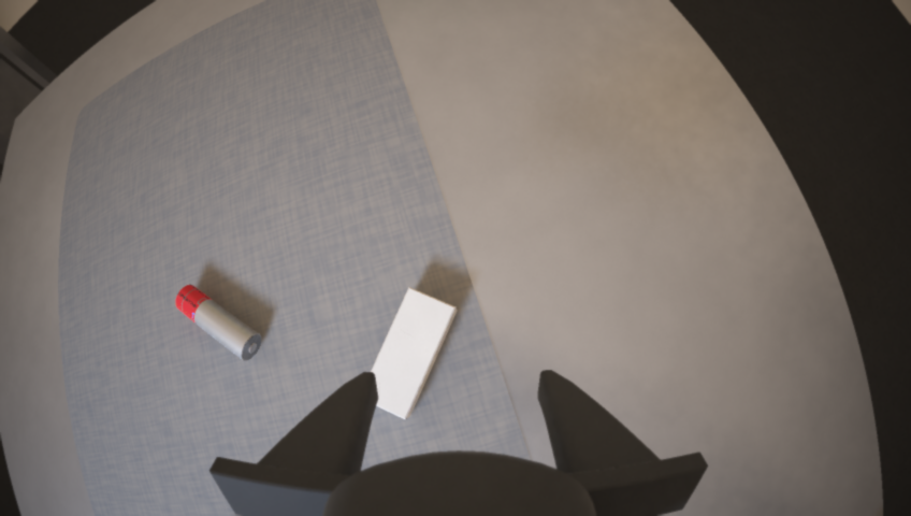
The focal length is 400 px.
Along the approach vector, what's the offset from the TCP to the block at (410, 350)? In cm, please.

8.6 cm

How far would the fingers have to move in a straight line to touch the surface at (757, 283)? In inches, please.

9.9 in

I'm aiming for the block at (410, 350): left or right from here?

left

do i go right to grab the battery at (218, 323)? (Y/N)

N

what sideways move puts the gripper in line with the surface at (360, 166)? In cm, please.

left: 6.8 cm

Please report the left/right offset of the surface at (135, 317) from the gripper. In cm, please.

left: 26.1 cm

